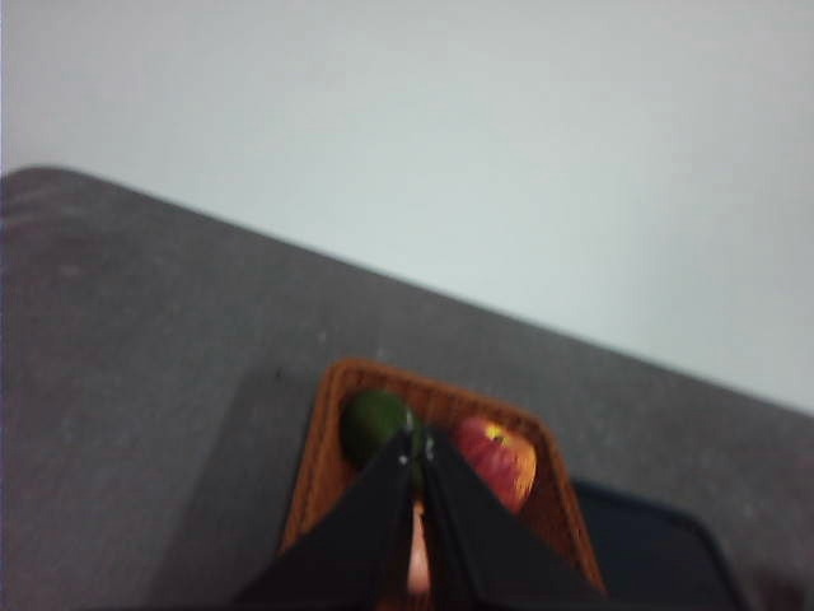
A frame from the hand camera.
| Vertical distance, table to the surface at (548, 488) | 55 mm |
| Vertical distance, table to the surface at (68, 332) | 0 mm |
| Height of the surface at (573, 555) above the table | 61 mm |
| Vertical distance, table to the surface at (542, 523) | 44 mm |
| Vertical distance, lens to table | 323 mm |
